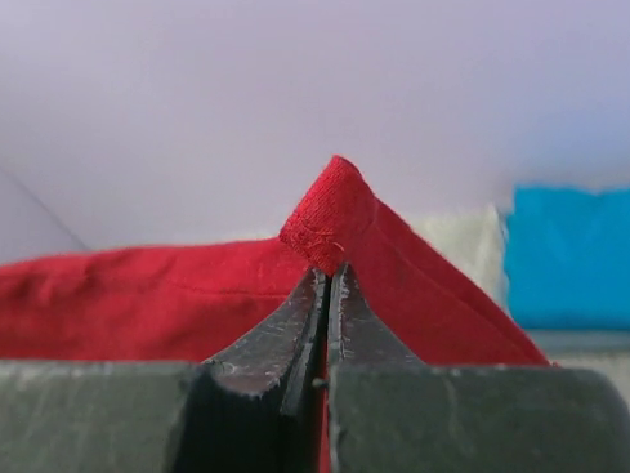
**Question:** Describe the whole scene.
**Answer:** A dark two-fingered gripper at the bottom of the view is pinching a piece of red fabric, which rises to a peak at the fingertips and spreads out to both sides. To the right is a bright blue item that looks folded, with some cream-colored material beside it. The background is a plain, pale grayish-lavender surface.

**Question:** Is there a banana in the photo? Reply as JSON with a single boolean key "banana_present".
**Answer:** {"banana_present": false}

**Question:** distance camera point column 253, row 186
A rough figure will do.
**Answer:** About 85 centimeters.

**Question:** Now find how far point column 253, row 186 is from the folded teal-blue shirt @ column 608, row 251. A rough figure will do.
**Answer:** Looks like 54 centimeters.

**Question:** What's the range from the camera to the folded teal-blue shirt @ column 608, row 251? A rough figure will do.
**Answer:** It's 61 centimeters away.

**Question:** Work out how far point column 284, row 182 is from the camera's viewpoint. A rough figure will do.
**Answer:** 83 centimeters or so.

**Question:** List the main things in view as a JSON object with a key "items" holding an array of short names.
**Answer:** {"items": ["red cloth", "blue folded item", "cream-colored material", "dark gripper", "pale surface"]}

